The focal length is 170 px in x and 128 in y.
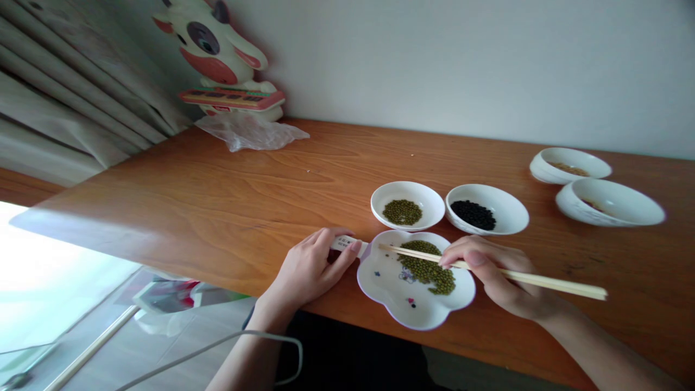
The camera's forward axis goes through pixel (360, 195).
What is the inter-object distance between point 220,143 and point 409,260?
0.63 meters

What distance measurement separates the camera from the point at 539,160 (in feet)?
1.14

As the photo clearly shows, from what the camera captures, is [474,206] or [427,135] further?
[427,135]

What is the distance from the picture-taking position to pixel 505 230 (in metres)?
0.27

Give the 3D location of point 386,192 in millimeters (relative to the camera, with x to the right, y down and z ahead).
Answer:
(46, -8, 304)

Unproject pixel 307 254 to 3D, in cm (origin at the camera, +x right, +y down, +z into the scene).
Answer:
(-6.7, 9.8, 21.4)

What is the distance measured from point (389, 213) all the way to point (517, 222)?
193mm

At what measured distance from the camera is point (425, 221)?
28.7cm

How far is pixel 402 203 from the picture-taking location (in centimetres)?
32.1

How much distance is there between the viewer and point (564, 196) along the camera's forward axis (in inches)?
11.85

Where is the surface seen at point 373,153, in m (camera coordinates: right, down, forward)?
(0.033, -0.147, 0.438)

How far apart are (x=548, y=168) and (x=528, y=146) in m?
0.19

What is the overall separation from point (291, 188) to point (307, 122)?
36.2cm

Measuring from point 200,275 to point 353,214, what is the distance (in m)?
0.26

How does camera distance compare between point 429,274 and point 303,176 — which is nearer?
point 429,274

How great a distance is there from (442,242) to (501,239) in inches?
4.66

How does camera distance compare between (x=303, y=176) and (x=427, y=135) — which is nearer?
(x=303, y=176)

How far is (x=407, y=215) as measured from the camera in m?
0.31

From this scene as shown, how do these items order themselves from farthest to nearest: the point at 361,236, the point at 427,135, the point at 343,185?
1. the point at 427,135
2. the point at 343,185
3. the point at 361,236

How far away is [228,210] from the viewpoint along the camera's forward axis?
32.8cm

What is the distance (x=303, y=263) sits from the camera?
0.684 ft

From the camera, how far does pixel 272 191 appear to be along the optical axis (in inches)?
14.07

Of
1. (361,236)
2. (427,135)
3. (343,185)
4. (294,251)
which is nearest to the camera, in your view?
(294,251)
